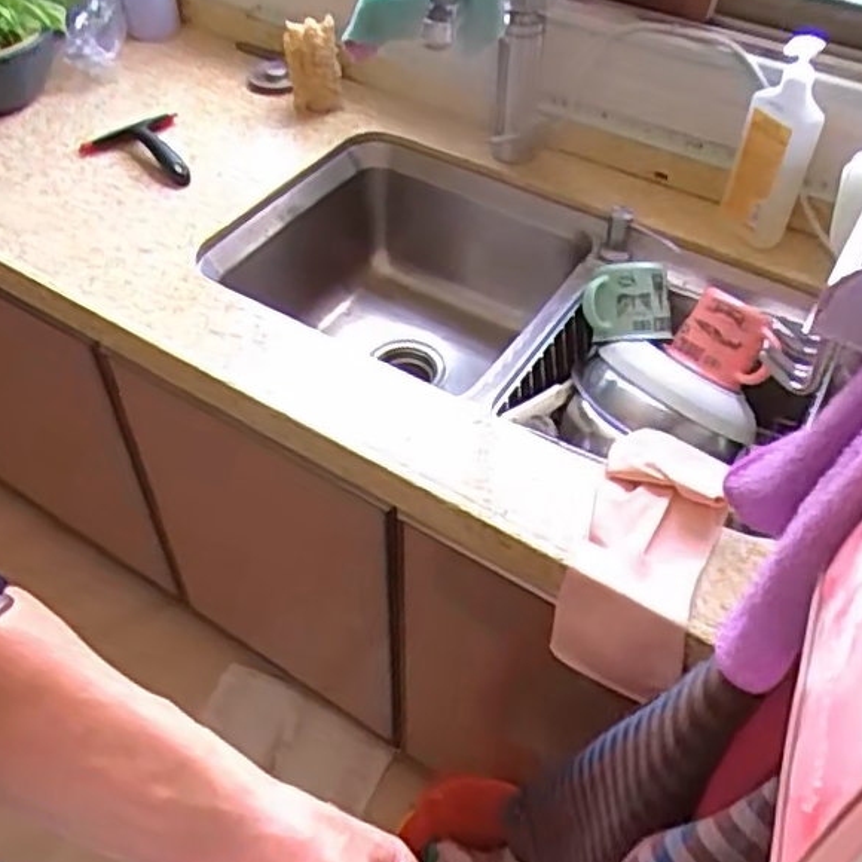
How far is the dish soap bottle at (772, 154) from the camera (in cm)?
96.7
